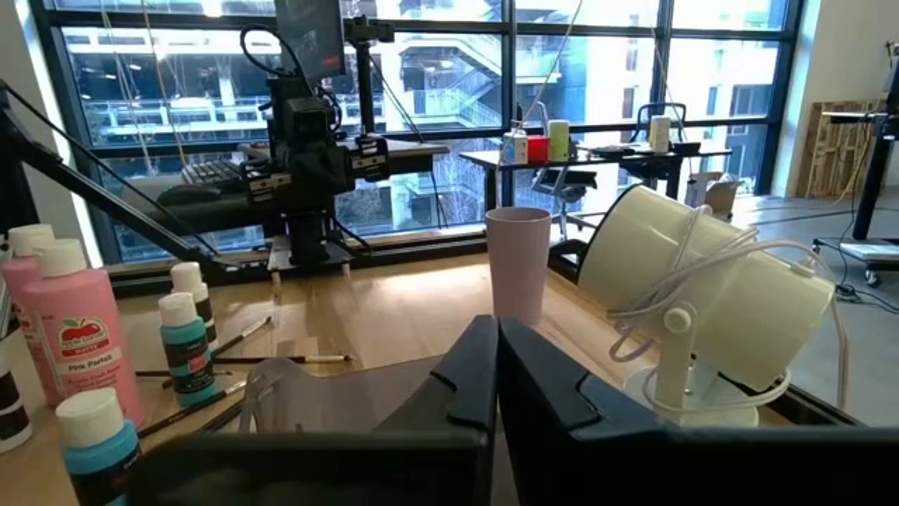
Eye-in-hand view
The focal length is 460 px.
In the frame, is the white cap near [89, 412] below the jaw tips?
Yes.

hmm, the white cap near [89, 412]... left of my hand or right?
Left.

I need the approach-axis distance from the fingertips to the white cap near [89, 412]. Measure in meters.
0.104 m.

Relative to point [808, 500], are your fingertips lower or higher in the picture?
Higher.

